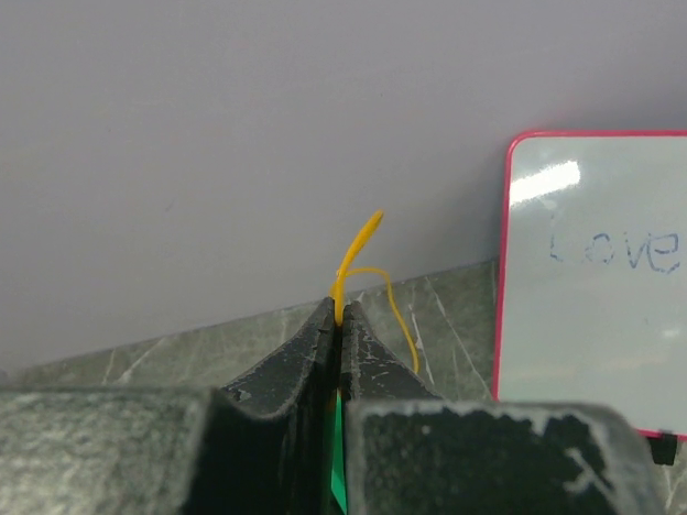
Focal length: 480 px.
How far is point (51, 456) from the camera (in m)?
0.03
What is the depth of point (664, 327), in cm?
45.8
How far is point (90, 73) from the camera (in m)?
0.34
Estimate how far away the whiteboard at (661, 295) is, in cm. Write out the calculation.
Actual size ≈ 29.1 cm
Endpoints: (661, 132), (661, 430)
Size in pixels = 430 − 132 = 298 px
Depth = focal length × actual size ÷ size in pixels = 480 × 29.1 ÷ 298 = 46.9 cm
